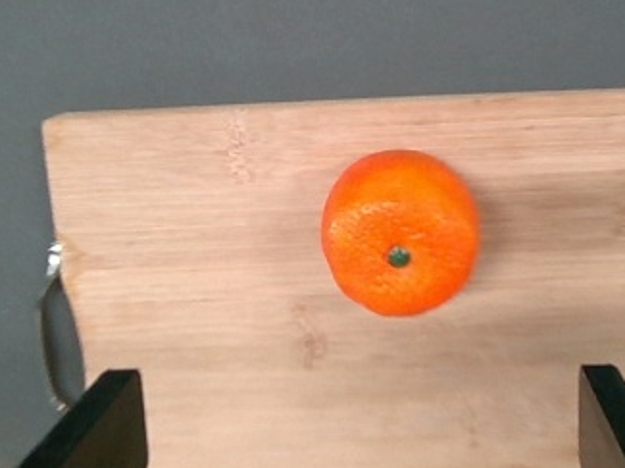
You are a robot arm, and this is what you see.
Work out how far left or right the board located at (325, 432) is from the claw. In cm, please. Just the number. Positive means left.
3.3

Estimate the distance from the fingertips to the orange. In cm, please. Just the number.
13.8

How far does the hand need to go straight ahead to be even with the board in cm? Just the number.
19.9

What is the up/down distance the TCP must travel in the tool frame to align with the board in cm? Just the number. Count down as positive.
10.5

